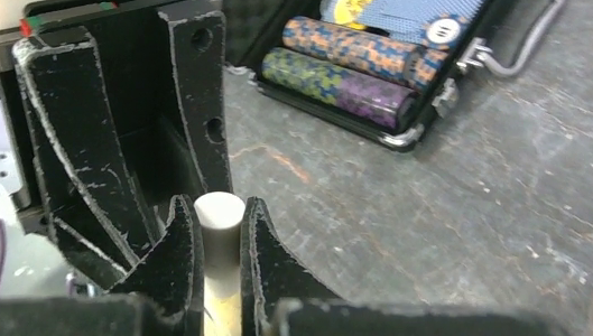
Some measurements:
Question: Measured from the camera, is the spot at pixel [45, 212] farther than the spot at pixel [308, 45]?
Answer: No.

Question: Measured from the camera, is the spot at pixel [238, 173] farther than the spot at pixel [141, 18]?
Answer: Yes.

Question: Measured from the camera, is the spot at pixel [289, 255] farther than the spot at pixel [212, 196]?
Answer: No.

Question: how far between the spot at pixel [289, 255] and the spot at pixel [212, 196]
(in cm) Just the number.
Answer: 4.9

